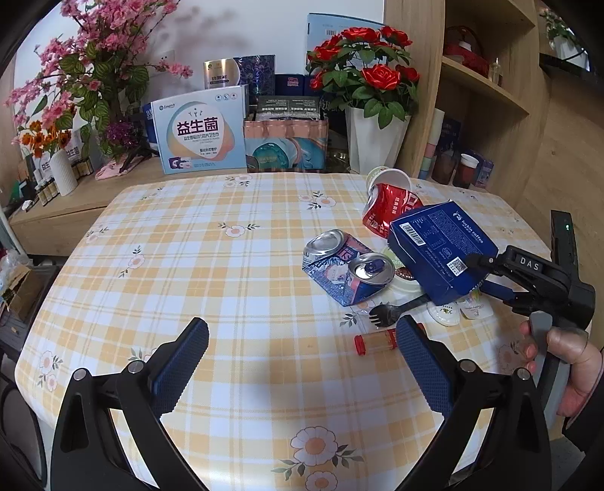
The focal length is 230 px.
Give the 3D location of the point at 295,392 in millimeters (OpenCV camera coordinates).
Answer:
(-4, 130, 186)

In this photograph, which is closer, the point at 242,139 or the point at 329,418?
the point at 329,418

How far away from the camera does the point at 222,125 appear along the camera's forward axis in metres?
0.52

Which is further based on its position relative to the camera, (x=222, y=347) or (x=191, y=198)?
(x=191, y=198)

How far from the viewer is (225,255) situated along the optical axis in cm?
31.3

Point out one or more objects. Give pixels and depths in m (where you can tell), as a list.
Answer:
- blue luckin coffee box (442,249): 0.255 m
- round table (189,264): 0.295 m
- black spork (393,308): 0.254 m
- wooden shelf (487,94)
- tipped paper cup (389,179): 0.376 m
- crushed blue can (340,268): 0.283 m

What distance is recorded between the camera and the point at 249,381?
19.1 cm

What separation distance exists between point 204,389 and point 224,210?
0.30m

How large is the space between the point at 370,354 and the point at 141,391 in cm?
21.5

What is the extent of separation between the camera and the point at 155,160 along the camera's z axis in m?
0.70

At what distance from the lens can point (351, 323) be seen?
9.59 inches

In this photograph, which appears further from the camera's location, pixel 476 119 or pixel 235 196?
pixel 476 119

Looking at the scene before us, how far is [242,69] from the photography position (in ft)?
1.66

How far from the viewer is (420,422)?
15.6 cm

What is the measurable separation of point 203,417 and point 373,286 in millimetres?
215

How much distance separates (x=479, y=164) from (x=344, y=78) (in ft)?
1.99

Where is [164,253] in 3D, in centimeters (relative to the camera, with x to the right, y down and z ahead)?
(-20.4, 0.4, 30.8)

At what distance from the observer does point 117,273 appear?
10.70 inches
